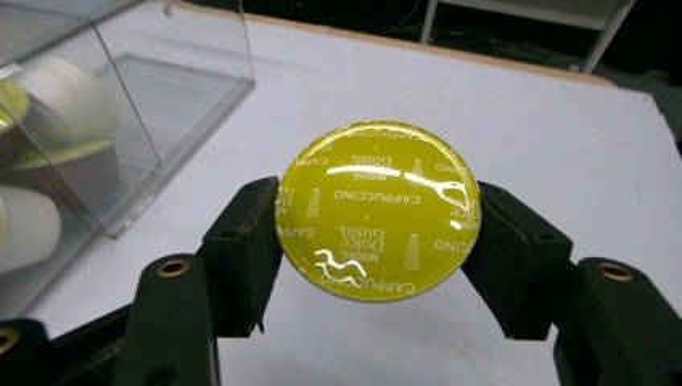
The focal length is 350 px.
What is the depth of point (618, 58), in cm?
161.2
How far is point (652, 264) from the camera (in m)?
0.217
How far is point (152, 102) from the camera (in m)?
0.214
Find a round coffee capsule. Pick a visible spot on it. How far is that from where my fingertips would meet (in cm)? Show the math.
Where the fingertips would meet: pixel (368, 213), depth ≈ 11.2 cm
Round coffee capsule: pixel (378, 211), depth ≈ 8.5 cm
Ahead = object depth - fingertip depth = 8.5 - 11.2 = -2.7 cm
Right of the fingertips ≈ 0.0 cm
Down from the fingertips ≈ -0.2 cm
Straight-line distance = √(ahead² + right² + down²) = √((-2.7)² + 0.0² + (-0.2)²) = 2.7 cm
